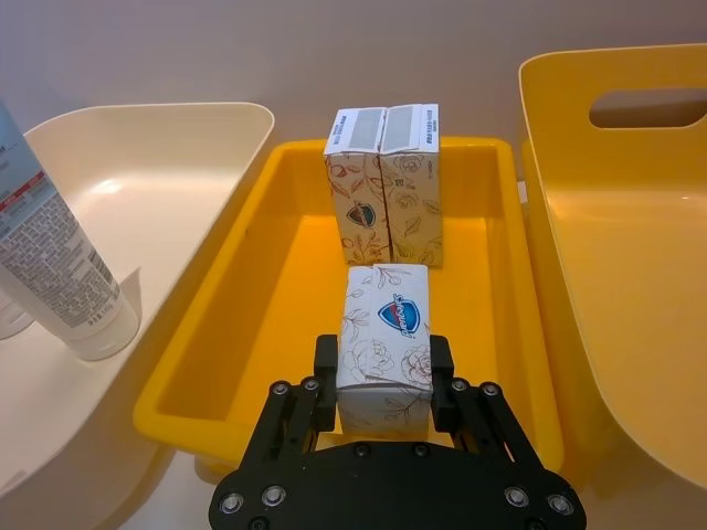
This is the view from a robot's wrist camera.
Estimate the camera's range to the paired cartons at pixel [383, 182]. approximately 273 mm
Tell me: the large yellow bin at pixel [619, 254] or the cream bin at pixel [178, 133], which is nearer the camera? the large yellow bin
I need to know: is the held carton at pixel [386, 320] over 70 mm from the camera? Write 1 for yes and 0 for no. 1
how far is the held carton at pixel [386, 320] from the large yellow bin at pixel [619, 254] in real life approximately 246 mm
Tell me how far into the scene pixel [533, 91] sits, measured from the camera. approximately 310 mm
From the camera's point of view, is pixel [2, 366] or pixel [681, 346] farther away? pixel [2, 366]
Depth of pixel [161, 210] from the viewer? approximately 425 mm
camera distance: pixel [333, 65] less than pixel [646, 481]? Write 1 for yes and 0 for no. 0
